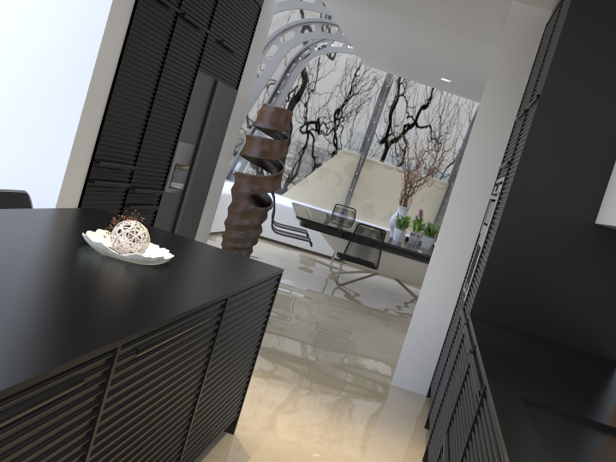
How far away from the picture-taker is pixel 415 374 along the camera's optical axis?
5553mm

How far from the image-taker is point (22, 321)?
1.74 meters

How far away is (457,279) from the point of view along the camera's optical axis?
5.48m

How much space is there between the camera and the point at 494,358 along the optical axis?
9.83 ft

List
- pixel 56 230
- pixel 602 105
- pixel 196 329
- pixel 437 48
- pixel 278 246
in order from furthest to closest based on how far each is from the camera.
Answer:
pixel 278 246, pixel 437 48, pixel 602 105, pixel 56 230, pixel 196 329

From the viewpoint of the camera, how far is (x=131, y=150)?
509cm

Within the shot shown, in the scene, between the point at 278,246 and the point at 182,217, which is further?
the point at 278,246

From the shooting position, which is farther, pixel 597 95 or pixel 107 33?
pixel 107 33

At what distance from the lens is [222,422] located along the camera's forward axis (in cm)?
339

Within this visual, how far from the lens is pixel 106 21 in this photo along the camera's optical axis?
4283 millimetres

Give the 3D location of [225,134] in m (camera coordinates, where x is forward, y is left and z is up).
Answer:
(6.82, 0.73, 0.86)

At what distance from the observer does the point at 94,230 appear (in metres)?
3.20

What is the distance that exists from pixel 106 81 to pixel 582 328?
302 cm

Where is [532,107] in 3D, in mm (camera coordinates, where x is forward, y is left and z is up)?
(4289, -1282, 704)

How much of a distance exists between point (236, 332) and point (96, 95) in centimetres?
200

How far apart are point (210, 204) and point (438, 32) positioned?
2.66 metres

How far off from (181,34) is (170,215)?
1510 millimetres

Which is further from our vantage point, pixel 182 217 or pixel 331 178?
pixel 331 178

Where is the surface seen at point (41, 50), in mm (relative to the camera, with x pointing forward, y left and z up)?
(4364, 1503, 1021)

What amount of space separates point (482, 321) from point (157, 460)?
2.02 meters

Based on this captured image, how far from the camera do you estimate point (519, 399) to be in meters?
2.41

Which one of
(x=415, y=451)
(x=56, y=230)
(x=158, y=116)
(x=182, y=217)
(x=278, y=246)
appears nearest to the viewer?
(x=56, y=230)

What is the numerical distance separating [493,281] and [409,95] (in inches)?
322
